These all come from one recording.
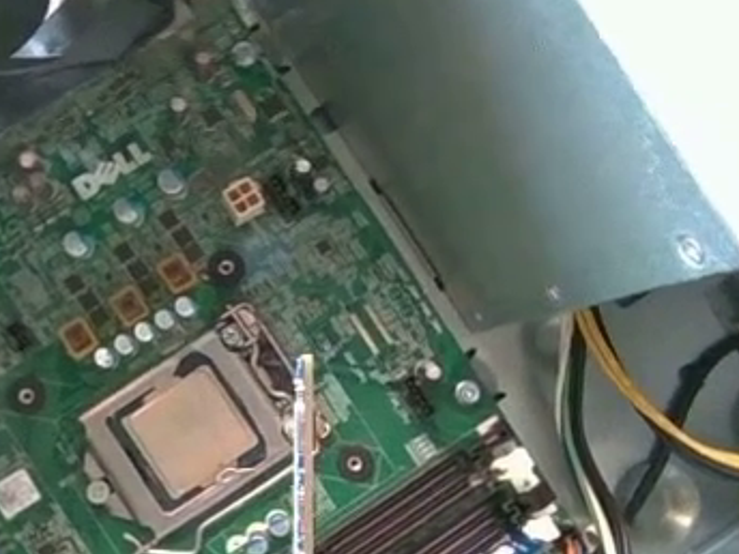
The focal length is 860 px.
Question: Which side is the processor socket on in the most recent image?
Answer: left

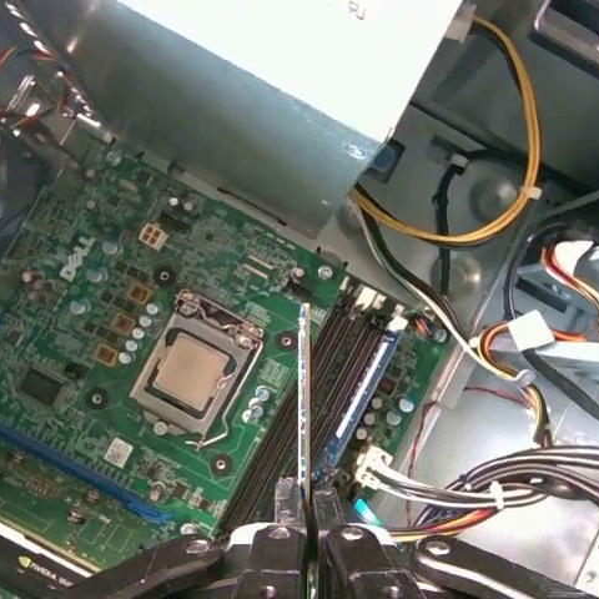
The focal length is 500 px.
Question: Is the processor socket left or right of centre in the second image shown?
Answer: left

